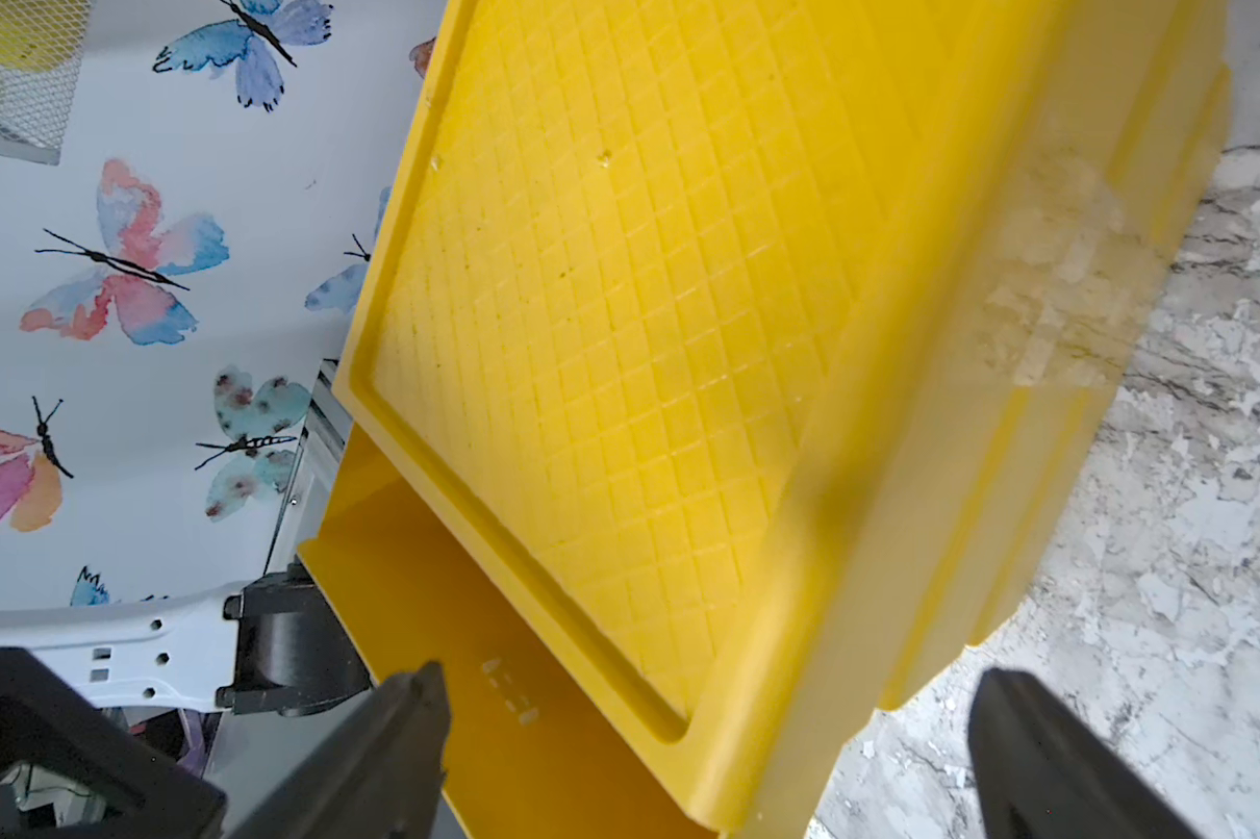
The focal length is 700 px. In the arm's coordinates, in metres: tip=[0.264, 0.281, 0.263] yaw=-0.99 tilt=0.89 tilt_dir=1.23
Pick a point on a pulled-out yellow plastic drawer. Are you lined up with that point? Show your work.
Pulled-out yellow plastic drawer: pixel (819, 127)
Spot straight below the gripper: (864, 642)
Gap right in the picture ≈ 0.004 m
Gap up in the picture ≈ 0.093 m
Picture right, in the arm's axes = (cos(yaw), sin(yaw)) = (cos(-0.99), sin(-0.99)) = (0.549, -0.836)
Picture up, in the arm's axes = (-sin(yaw), cos(yaw)) = (0.836, 0.549)
Move = gap right × picture right + gap up × picture up = 0.004 × (0.549, -0.836) + 0.093 × (0.836, 0.549) = (0.080, 0.048) m
Goal = tip + move = (0.264, 0.281) + (0.080, 0.048) = (0.344, 0.329) m
Distance to move = √(0.080² + 0.048²) = 0.093 m
Lined up (within 0.02 m)? 0.093 ≥ 0.02, so no
